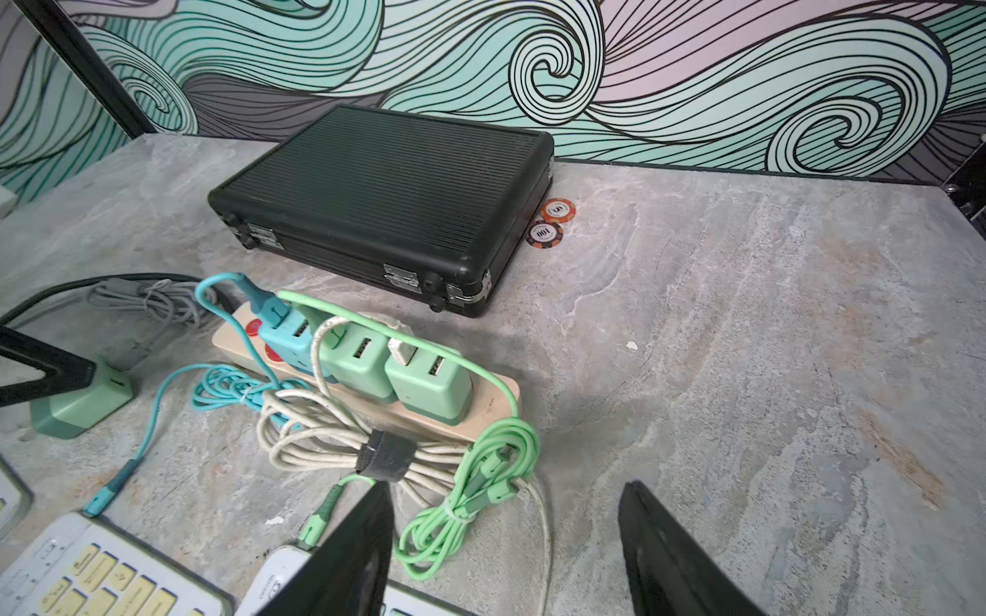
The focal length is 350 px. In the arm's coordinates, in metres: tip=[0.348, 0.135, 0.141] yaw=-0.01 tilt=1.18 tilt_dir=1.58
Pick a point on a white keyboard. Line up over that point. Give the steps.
White keyboard: at (111, 580)
Where the gripper would land: (518, 569)
Gap right in the picture: about -0.239 m
Gap up in the picture: about -0.005 m
Picture right, in the arm's axes = (cos(yaw), sin(yaw)) = (cos(-0.01), sin(-0.01)) = (1.000, -0.010)
Picture up, in the arm's axes = (-sin(yaw), cos(yaw)) = (0.010, 1.000)
Move = gap right * picture right + gap up * picture up = -0.239 * (1.000, -0.010) + (-0.005) * (0.010, 1.000) = (-0.239, -0.003) m
Goal = tip + move = (0.348, 0.135) + (-0.239, -0.003) = (0.109, 0.132) m
Length of the move = sqrt((-0.239)^2 + (-0.003)^2) = 0.239 m
Lined up before the move (within 0.02 m)? 0.239 >= 0.02, so no
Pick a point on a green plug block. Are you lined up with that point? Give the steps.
Green plug block: at (433, 383)
Where the gripper would land: (518, 569)
Gap right in the picture: about -0.042 m
Gap up in the picture: about 0.070 m
Picture right, in the arm's axes = (cos(yaw), sin(yaw)) = (cos(-0.01), sin(-0.01)) = (1.000, -0.010)
Picture up, in the arm's axes = (-sin(yaw), cos(yaw)) = (0.010, 1.000)
Move = gap right * picture right + gap up * picture up = -0.042 * (1.000, -0.010) + 0.070 * (0.010, 1.000) = (-0.041, 0.070) m
Goal = tip + move = (0.348, 0.135) + (-0.041, 0.070) = (0.307, 0.205) m
Length of the move = sqrt((-0.041)^2 + 0.070^2) = 0.081 m
Lined up (within 0.02 m)? 0.081 >= 0.02, so no
